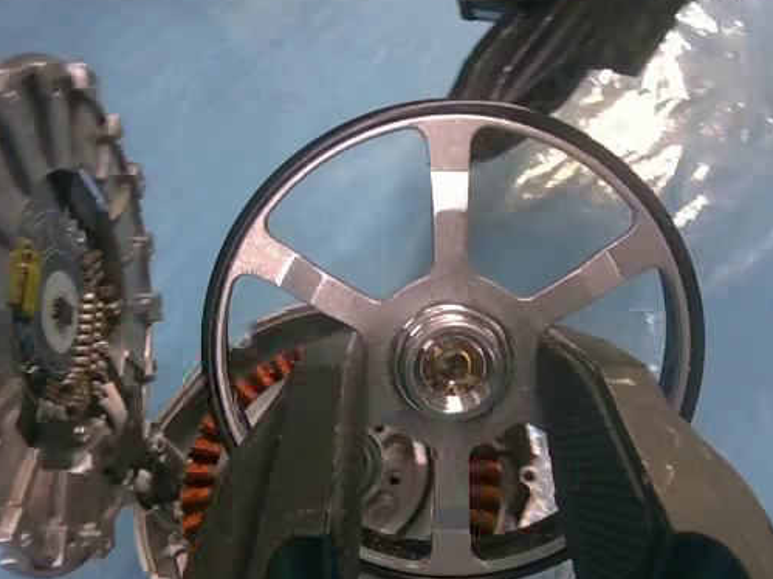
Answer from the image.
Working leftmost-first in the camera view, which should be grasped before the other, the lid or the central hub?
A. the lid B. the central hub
A
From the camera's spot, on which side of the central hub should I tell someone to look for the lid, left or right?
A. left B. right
A
